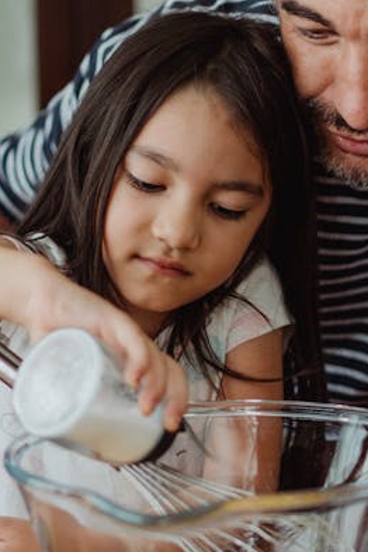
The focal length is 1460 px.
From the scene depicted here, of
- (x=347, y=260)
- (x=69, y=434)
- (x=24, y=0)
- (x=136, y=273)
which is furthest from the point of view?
(x=24, y=0)

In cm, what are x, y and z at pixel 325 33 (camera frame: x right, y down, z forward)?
(13, -22, 133)

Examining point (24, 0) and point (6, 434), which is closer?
point (6, 434)

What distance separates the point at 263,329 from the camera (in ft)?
4.61

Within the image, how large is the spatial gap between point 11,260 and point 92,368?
9.9 inches

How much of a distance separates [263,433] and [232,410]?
0.09 ft

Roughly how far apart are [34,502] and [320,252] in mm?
708

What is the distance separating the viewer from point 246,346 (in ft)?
4.58

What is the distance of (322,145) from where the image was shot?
1.44m

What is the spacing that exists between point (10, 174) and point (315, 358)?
49cm

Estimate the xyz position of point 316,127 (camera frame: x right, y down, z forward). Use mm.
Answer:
(129, -145, 1421)

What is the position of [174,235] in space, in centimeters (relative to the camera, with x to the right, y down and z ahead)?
(-1, -4, 127)

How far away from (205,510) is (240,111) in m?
0.58

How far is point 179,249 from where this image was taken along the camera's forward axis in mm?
1281

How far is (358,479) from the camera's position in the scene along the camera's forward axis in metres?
1.07

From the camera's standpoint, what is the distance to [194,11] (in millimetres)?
1476

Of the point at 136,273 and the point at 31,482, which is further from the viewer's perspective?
the point at 136,273

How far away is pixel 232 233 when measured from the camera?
4.33 feet

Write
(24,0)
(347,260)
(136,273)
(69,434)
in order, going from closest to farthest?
1. (69,434)
2. (136,273)
3. (347,260)
4. (24,0)

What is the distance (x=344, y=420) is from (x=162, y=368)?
0.21 m

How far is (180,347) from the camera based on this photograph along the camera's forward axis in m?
1.39

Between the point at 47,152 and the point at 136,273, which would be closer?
the point at 136,273

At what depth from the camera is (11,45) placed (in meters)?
3.49
